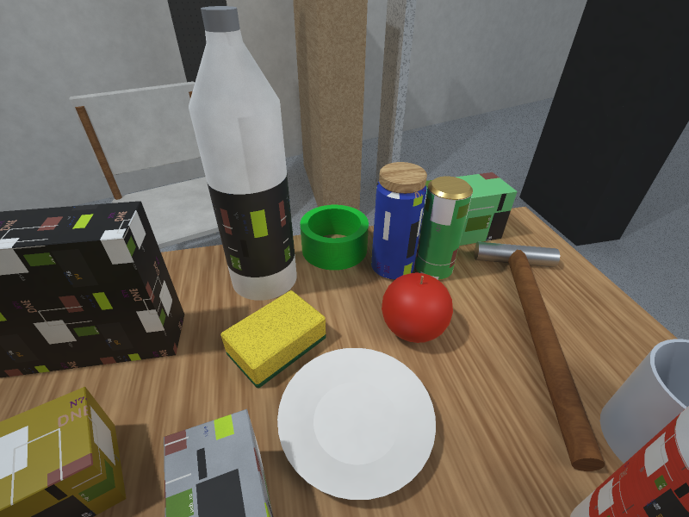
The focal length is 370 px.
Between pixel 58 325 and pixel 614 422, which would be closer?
pixel 614 422

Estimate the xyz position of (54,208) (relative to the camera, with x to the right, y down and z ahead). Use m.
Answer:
(-0.269, -0.046, 0.348)

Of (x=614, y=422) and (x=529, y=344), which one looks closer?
(x=614, y=422)

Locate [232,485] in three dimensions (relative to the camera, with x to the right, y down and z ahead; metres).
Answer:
(-0.075, 0.151, 0.249)

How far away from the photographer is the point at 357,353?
1.310ft

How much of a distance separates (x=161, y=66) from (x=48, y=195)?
1.02 meters

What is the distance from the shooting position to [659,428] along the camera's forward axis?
0.964ft

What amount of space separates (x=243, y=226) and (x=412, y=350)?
0.768 ft

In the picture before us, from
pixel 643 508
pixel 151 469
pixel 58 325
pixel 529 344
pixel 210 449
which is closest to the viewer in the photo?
pixel 643 508

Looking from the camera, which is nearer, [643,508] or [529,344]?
[643,508]

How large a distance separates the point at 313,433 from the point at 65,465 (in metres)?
0.19

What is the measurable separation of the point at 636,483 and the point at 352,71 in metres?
1.78

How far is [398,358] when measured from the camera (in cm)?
41.6

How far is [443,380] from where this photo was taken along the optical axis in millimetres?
395

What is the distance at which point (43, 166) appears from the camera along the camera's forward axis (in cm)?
215.2

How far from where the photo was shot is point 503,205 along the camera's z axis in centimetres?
54.9

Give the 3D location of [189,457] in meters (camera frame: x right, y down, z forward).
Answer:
(-0.108, 0.139, 0.262)

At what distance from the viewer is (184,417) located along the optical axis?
36.1 centimetres

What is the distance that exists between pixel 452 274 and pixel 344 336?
18.8cm

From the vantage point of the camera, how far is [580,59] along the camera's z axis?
1868mm

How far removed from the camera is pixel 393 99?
205.3 centimetres

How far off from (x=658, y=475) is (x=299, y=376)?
0.907ft

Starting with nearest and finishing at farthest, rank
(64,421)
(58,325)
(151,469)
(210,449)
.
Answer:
(210,449) < (64,421) < (151,469) < (58,325)
